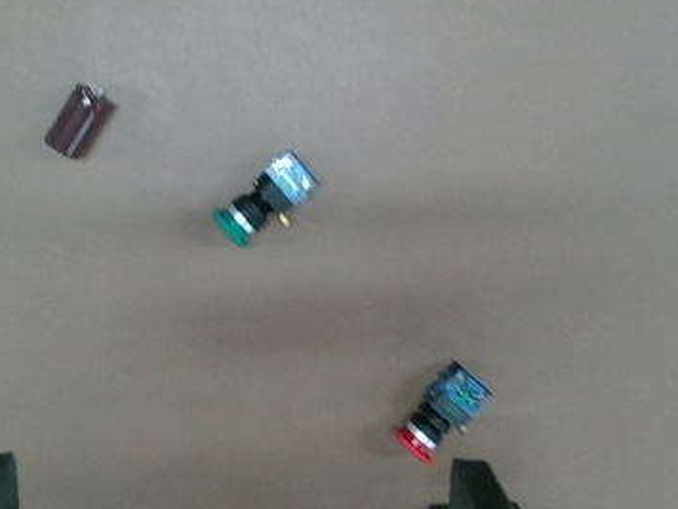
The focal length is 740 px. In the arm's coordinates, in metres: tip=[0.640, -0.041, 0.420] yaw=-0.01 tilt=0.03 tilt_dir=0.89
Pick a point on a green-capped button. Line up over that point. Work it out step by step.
Green-capped button: pixel (265, 199)
Where the gripper would land: (260, 232)
Gap right in the picture ≈ 0.004 m
Gap up in the picture ≈ 0.028 m
Picture right, in the arm's axes = (cos(yaw), sin(yaw)) = (cos(-0.01), sin(-0.01)) = (1.000, -0.010)
Picture up, in the arm's axes = (-sin(yaw), cos(yaw)) = (0.010, 1.000)
Move = gap right × picture right + gap up × picture up = 0.004 × (1.000, -0.010) + 0.028 × (0.010, 1.000) = (0.004, 0.028) m
New position = tip + move = (0.640, -0.041) + (0.004, 0.028) = (0.644, -0.013) m
Length of the move = √(0.004² + 0.028²) = 0.028 m
Already lined up (within 0.02 m)? 0.028 ≥ 0.02, so no
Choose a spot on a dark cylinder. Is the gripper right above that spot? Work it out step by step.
Dark cylinder: pixel (77, 119)
Where the gripper would land: (260, 232)
Gap right in the picture ≈ -0.134 m
Gap up in the picture ≈ 0.091 m
Picture right, in the arm's axes = (cos(yaw), sin(yaw)) = (cos(-0.01), sin(-0.01)) = (1.000, -0.010)
Picture up, in the arm's axes = (-sin(yaw), cos(yaw)) = (0.010, 1.000)
Move = gap right × picture right + gap up × picture up = -0.134 × (1.000, -0.010) + 0.091 × (0.010, 1.000) = (-0.133, 0.092) m
New position = tip + move = (0.640, -0.041) + (-0.133, 0.092) = (0.507, 0.051) m
Length of the move = √((-0.133)² + 0.092²) = 0.162 m
Lined up (within 0.02 m)? 0.162 ≥ 0.02, so no
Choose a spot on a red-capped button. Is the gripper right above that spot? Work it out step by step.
Red-capped button: pixel (442, 412)
Where the gripper would land: (260, 232)
Gap right in the picture ≈ 0.139 m
Gap up in the picture ≈ -0.143 m
Picture right, in the arm's axes = (cos(yaw), sin(yaw)) = (cos(-0.01), sin(-0.01)) = (1.000, -0.010)
Picture up, in the arm's axes = (-sin(yaw), cos(yaw)) = (0.010, 1.000)
Move = gap right × picture right + gap up × picture up = 0.139 × (1.000, -0.010) + (-0.143) × (0.010, 1.000) = (0.138, -0.144) m
New position = tip + move = (0.640, -0.041) + (0.138, -0.144) = (0.778, -0.185) m
Length of the move = √(0.138² + (-0.144)²) = 0.199 m
Lined up (within 0.02 m)? 0.199 ≥ 0.02, so no
